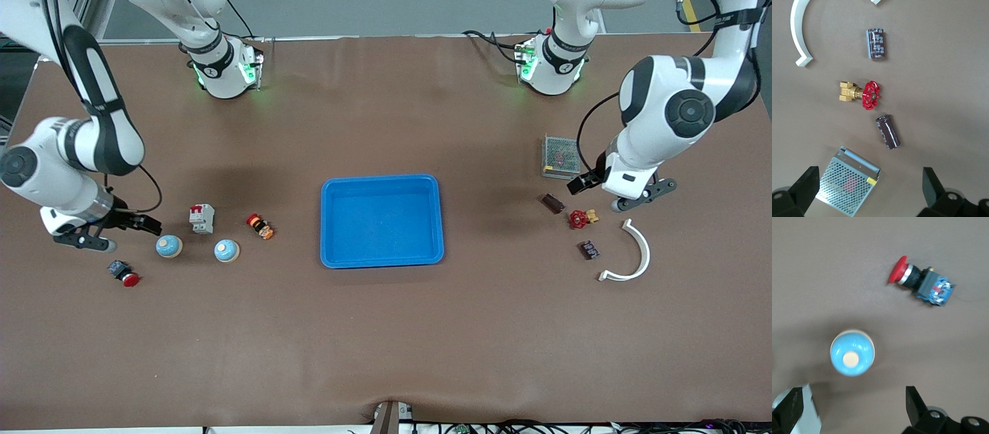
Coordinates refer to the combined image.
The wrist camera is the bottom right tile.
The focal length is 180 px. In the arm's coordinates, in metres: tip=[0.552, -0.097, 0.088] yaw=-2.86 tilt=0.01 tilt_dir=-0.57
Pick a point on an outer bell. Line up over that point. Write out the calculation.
Outer bell: pixel (852, 352)
Going straight down, the gripper lands at: (857, 368)
Offset right in the picture ≈ -0.006 m
Offset up in the picture ≈ 0.020 m
Picture right, in the arm's axes = (cos(yaw), sin(yaw)) = (cos(-2.86), sin(-2.86)) = (-0.961, -0.278)
Picture up, in the arm's axes = (-sin(yaw), cos(yaw)) = (0.278, -0.961)
Move = offset right * picture right + offset up * picture up = -0.006 * (-0.961, -0.278) + 0.020 * (0.278, -0.961) = (0.011, -0.018) m
New position = tip + move = (0.552, -0.097) + (0.011, -0.018) = (0.563, -0.115) m
Length of the move = sqrt(0.011^2 + (-0.018)^2) = 0.021 m
Already lined up (within 0.02 m)? 0.021 >= 0.02, so no
